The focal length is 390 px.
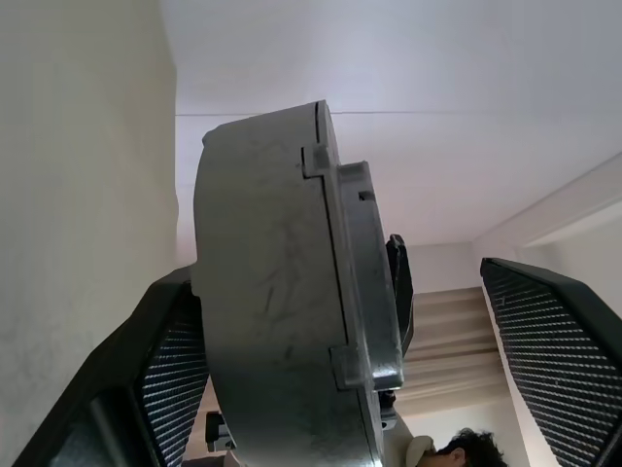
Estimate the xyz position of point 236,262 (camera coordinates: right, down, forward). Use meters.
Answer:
(-0.014, 0.005, 0.072)

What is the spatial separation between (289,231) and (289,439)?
0.040m

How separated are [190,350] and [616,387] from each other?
76mm

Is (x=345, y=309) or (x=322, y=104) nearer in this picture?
(x=345, y=309)

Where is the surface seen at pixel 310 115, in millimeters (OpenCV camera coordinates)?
(0, -27, 87)

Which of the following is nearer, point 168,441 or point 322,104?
point 168,441

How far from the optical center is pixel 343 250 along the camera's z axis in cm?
7.2

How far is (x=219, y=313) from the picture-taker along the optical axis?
70 millimetres

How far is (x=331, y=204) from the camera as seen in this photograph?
0.242ft

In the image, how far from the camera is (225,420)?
0.247ft

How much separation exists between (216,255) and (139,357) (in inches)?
0.86

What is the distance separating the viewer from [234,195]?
2.98 inches

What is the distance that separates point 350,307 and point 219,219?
3.0cm

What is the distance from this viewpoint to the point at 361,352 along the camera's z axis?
6.7cm

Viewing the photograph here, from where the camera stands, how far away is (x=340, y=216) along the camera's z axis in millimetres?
74

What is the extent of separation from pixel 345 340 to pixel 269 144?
4.3cm

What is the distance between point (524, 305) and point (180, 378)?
0.246ft

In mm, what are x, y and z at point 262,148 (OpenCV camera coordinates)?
(-10, -18, 81)

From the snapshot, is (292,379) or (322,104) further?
(322,104)

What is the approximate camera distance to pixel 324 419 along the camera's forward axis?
69 millimetres

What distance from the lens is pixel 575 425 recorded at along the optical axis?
0.070 metres
